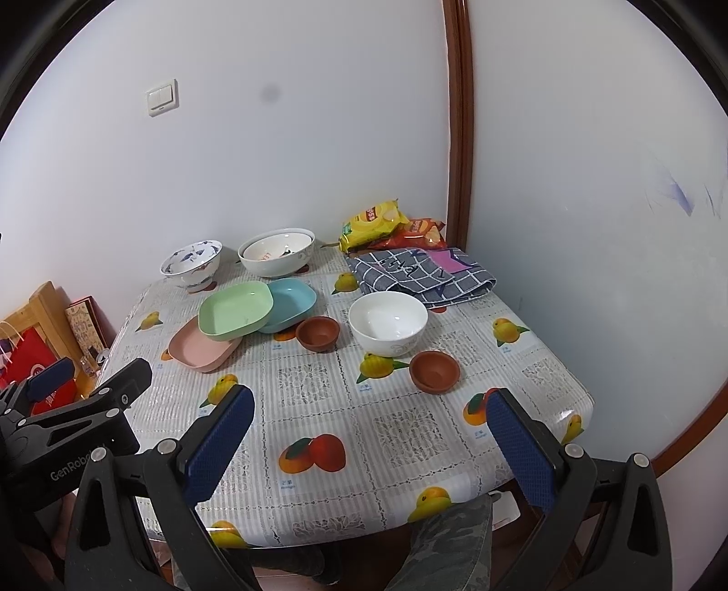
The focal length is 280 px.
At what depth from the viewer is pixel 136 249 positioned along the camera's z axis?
0.62 meters

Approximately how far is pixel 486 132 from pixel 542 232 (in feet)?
1.05

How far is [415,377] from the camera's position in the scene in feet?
1.25

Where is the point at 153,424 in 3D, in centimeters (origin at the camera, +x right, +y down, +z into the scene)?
(-33.9, 18.0, 31.4)

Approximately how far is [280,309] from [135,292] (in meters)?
0.60

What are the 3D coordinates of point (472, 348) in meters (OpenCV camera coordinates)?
(0.170, 0.064, 0.441)

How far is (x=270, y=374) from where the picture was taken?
16.16 inches

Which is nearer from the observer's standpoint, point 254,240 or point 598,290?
point 598,290

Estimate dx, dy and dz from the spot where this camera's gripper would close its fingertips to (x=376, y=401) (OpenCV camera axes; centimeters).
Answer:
(0.9, 8.9, 24.1)

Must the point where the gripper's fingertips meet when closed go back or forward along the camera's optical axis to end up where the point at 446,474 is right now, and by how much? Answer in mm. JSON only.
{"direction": "forward", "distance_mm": 151}

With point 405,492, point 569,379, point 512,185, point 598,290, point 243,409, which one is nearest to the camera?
point 243,409

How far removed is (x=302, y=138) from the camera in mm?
616

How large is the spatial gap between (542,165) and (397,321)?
466mm

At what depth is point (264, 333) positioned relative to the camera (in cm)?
47.7

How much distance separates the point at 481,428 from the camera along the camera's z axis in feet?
1.07

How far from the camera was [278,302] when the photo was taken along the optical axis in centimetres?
55.4

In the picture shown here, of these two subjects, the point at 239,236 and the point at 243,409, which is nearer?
the point at 243,409

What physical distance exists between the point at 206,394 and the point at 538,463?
44.3 centimetres

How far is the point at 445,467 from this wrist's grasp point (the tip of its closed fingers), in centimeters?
23.7

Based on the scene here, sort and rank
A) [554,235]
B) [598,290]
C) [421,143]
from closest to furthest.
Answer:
[598,290] → [554,235] → [421,143]

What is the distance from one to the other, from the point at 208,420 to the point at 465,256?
626 mm

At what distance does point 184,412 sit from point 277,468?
18.2 cm

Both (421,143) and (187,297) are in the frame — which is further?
(421,143)

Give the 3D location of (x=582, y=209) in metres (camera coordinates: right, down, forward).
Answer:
(0.408, -0.193, 0.400)

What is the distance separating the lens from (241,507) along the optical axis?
0.24 metres

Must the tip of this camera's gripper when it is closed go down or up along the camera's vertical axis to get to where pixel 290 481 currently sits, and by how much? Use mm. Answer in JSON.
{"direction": "down", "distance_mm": 166}

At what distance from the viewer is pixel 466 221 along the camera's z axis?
2.660 feet
